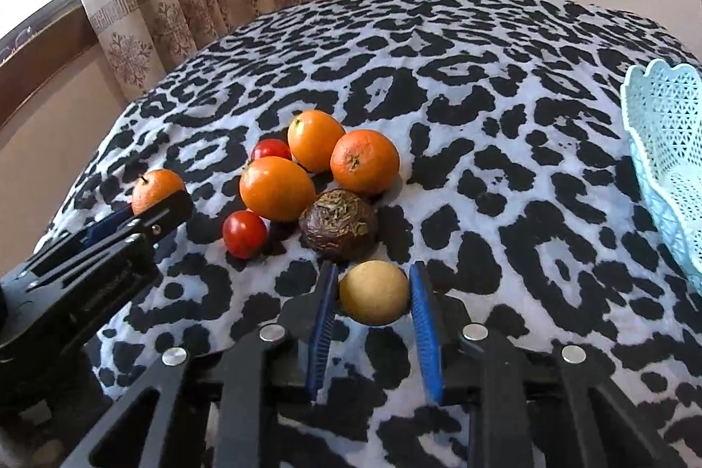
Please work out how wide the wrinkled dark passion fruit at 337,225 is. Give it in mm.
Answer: roughly 38 mm
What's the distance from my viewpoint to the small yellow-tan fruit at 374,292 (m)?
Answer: 0.113 m from the camera.
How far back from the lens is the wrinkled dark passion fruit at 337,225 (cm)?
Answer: It's 16.3 cm away.
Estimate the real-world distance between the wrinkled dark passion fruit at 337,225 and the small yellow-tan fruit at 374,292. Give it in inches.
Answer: I'd say 2.2 in.
